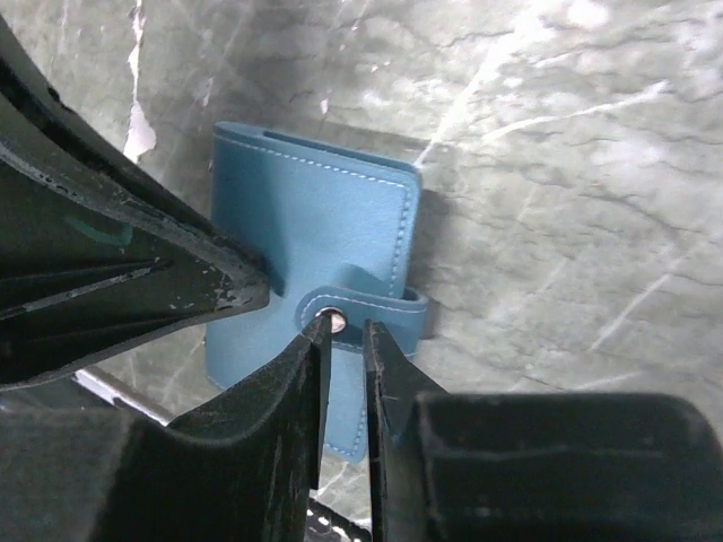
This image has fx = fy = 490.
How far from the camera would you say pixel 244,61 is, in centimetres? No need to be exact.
17 cm
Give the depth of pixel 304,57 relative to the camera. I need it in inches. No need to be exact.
6 in
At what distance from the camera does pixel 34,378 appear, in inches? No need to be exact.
5 in
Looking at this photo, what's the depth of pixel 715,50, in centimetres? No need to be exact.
11 cm
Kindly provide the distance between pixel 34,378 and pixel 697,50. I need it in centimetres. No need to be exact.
19 cm
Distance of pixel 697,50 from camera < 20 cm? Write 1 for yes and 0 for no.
1
